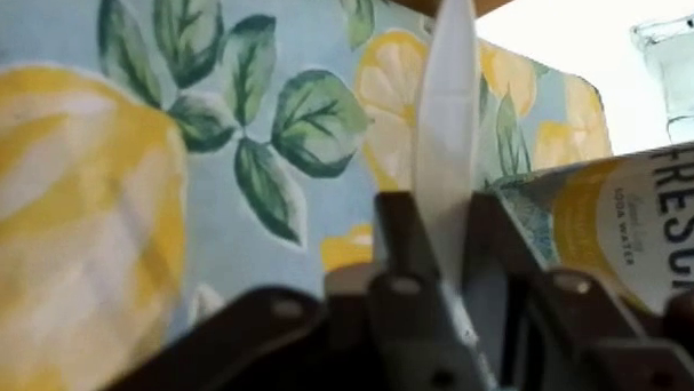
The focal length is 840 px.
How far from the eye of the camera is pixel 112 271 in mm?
168

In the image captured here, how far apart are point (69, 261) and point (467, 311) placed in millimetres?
78

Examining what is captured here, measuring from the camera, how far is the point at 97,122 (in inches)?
6.77

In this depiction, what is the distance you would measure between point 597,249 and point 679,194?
0.032 metres

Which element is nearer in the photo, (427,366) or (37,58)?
(427,366)

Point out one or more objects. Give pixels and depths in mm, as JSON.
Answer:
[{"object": "Fresca can", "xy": [671, 221], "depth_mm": 285}, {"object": "white knife", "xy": [447, 106], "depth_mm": 162}]

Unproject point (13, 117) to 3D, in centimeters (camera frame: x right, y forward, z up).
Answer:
(-6.3, 15.4, 1.5)

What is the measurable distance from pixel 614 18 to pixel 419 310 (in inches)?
161.82

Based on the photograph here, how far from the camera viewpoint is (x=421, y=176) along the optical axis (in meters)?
0.164

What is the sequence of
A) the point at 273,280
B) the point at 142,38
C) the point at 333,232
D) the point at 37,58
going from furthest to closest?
the point at 333,232 → the point at 273,280 → the point at 142,38 → the point at 37,58

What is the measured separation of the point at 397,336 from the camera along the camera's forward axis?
0.114m

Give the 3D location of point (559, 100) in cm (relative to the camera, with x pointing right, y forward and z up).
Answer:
(11.3, 45.3, 5.1)

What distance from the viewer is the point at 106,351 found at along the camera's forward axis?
162 millimetres

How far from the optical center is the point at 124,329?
16.7 centimetres

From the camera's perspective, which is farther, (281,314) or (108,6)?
(108,6)

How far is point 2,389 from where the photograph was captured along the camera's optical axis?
0.464 ft

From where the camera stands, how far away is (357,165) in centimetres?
26.1

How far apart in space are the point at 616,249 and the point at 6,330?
0.213 m
